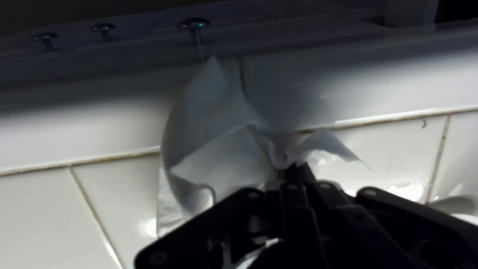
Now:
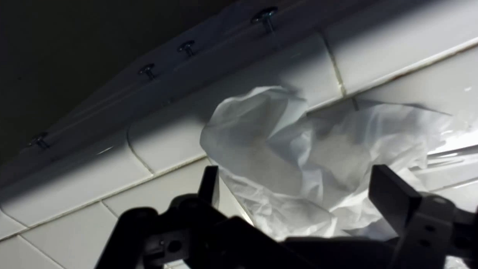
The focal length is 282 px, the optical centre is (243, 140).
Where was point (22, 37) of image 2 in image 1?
out of view
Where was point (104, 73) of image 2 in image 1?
[3, 27]
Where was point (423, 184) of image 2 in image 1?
hidden
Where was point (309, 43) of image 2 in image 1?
[224, 67]
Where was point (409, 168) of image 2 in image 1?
hidden
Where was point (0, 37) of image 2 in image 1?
out of view
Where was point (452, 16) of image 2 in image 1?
[364, 87]
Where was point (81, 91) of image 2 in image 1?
out of view
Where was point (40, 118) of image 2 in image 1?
out of view
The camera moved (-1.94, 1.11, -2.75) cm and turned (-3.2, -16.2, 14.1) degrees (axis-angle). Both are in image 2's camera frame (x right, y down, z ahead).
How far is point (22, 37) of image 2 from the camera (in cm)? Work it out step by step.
Same point in image 1: out of view, so can't triangulate
Depth by eye ≈ 108.6 cm
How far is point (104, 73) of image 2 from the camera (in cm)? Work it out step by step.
Same point in image 1: (3, 27)
Lens distortion: small
Corrected for the turn = (3, 27) rotated by (3.2, 16.2, -14.1) degrees = (96, 74)
Parallax in x = 96 − 104 = -8 px, too small to triangulate
Depth by eye ≈ 113.6 cm
